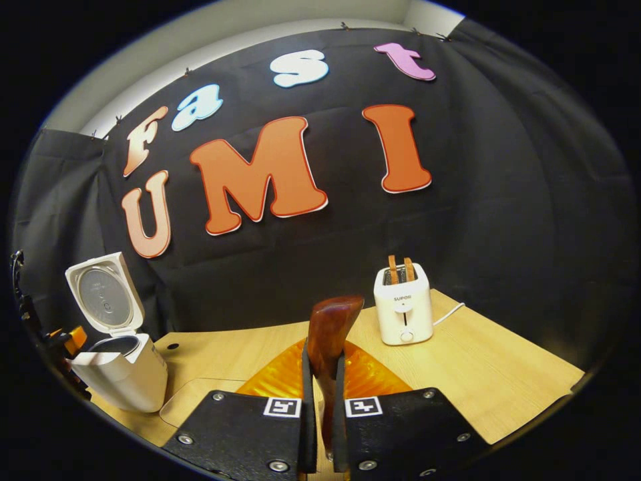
**Is the camera more than 210 millimeters away from the point at (417, 342)? Reply YES or NO.**
YES.

**Relative to the camera, is the point at (215, 141) farther off than the white toaster at pixel (403, 304)? Reply YES or NO.**
YES.

**How far is the point at (208, 154) from me, looking through this camera?**
About 512 millimeters.

**please estimate depth for the dark wooden spoon at pixel (333, 321)**
About 97 millimeters.

**Estimate the camera's range to the point at (213, 151).**
About 510 millimeters.

**What's the camera's distance to the point at (456, 270)?**
About 586 millimeters.

**What depth does the camera see the point at (474, 221) at?**
About 522 millimeters.

**What distance separates the point at (151, 258) from the camera?**
About 586 millimeters.

